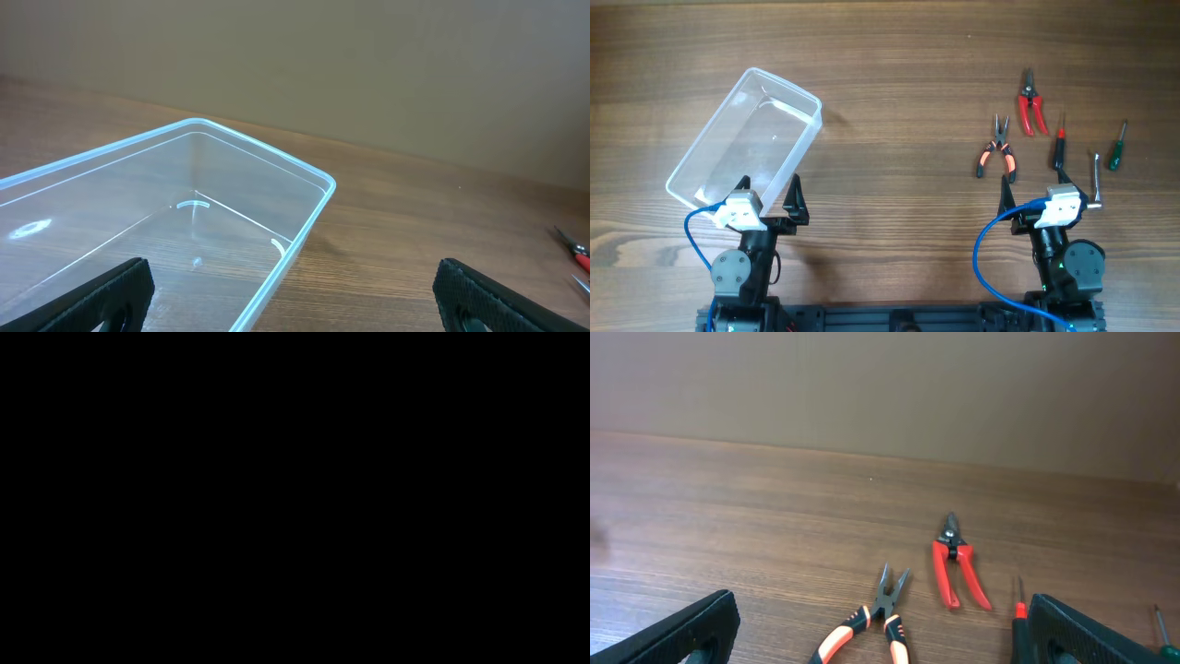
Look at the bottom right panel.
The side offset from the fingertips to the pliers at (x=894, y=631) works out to 0.010 m right.
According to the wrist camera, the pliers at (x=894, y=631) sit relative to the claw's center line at 0.148 m down.
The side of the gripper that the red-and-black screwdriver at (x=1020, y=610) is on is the right.
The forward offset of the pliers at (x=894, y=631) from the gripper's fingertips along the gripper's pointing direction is 0.119 m.
